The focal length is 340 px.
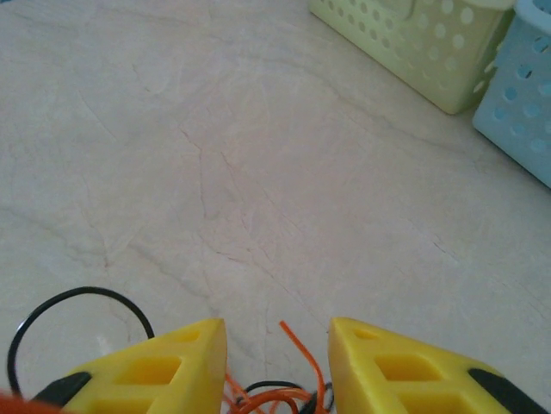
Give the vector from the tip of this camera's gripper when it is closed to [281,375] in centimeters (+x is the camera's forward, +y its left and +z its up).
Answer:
(7.3, -0.4, -4.7)

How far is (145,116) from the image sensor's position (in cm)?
27.8

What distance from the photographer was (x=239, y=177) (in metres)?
0.234

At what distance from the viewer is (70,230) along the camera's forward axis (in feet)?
0.736

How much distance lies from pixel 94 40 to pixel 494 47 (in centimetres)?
36.1

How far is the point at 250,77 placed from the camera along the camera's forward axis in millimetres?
292

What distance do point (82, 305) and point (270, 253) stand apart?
0.114 m

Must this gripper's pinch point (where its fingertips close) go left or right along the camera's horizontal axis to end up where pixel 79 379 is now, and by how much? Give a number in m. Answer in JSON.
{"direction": "left", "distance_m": 0.037}

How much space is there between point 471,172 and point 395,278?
0.092 metres

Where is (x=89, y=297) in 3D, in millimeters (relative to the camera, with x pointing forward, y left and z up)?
(198, 107, -52)

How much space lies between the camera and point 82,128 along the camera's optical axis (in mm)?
278

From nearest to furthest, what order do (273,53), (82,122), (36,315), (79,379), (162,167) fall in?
1. (79,379)
2. (36,315)
3. (162,167)
4. (82,122)
5. (273,53)

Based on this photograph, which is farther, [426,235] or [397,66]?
[397,66]

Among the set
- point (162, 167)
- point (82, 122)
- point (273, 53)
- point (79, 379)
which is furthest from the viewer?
point (273, 53)

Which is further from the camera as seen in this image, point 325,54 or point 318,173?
point 325,54

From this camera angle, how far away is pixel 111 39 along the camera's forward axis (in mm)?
348

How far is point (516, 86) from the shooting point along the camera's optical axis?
0.609 ft

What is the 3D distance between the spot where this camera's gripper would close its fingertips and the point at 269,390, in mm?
88

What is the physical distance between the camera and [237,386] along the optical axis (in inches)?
6.30

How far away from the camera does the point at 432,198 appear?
210 millimetres

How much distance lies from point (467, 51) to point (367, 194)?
10.3 cm

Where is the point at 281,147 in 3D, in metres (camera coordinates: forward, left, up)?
(0.245, -0.007, 0.043)

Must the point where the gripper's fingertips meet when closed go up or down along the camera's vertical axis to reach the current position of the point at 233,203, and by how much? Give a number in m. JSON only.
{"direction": "up", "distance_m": 0.038}

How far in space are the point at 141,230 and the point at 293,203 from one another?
100 millimetres

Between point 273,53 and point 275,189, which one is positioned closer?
point 275,189

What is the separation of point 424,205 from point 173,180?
168 millimetres

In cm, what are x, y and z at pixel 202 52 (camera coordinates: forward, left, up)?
(31.9, 6.5, 14.7)
